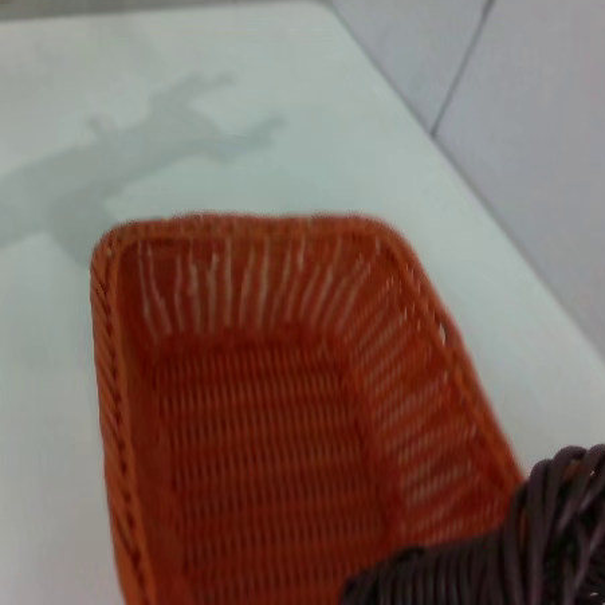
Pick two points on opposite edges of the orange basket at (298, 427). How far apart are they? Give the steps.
True span ≈ 21.0 cm
Opposite edges: (100, 424), (480, 392)
Span in the image = √((480 − 100)² + (424 − 392)²) = 381 px
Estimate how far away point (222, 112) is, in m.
0.692
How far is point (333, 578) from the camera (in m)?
0.448
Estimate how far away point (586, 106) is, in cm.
57.7
